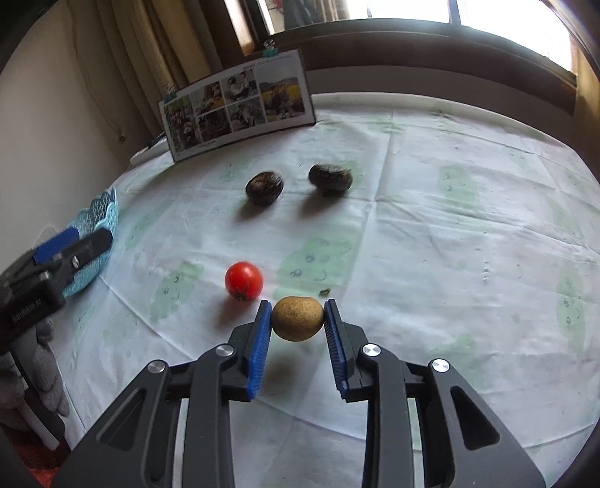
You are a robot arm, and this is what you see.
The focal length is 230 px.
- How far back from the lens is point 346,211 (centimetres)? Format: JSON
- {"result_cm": 19.3}
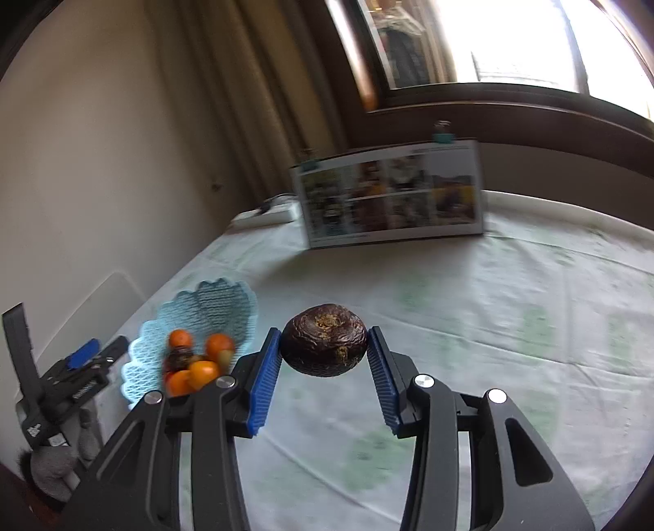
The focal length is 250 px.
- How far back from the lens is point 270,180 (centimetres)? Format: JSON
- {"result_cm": 88.6}
